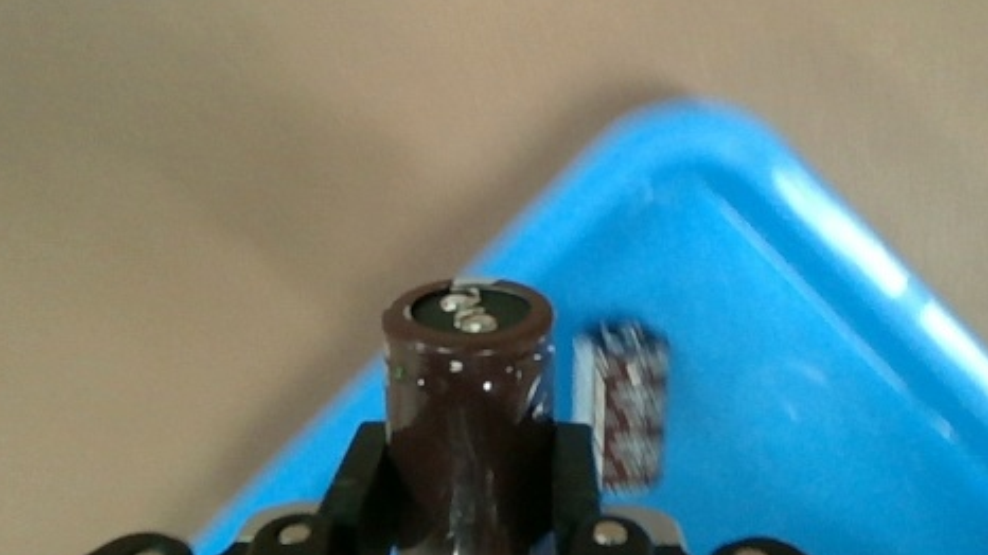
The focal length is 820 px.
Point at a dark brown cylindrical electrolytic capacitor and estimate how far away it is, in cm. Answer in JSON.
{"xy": [467, 344], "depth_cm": 13.0}
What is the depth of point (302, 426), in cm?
28.6
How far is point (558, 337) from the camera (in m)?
0.27
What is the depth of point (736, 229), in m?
0.27
